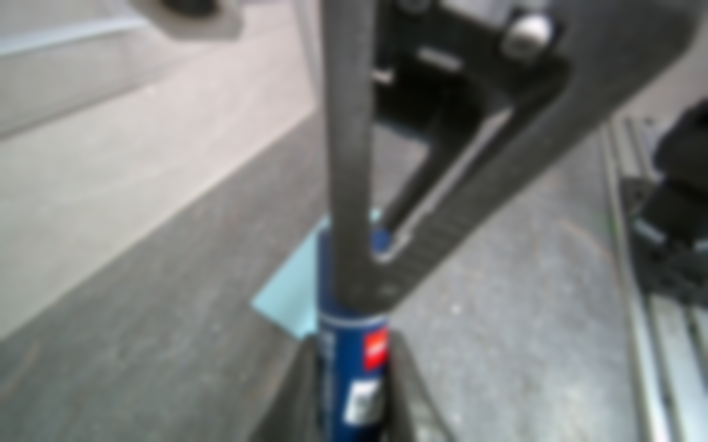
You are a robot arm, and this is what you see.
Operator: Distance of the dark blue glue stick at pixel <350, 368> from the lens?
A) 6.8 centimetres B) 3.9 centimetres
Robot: A)
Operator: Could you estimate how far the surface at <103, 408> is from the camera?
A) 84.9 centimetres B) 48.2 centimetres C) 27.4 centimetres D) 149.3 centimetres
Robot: C)
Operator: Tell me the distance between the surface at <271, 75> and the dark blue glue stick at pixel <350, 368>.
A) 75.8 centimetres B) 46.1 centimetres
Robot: A)
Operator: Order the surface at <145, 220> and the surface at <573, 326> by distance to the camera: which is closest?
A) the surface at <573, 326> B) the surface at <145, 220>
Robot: A)
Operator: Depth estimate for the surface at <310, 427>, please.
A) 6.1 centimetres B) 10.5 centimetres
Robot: A)
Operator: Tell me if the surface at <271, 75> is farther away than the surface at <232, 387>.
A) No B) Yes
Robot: B)
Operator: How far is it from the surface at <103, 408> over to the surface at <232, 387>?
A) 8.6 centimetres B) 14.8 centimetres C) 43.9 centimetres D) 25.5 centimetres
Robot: B)
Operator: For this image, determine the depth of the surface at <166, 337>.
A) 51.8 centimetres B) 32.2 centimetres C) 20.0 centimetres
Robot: B)
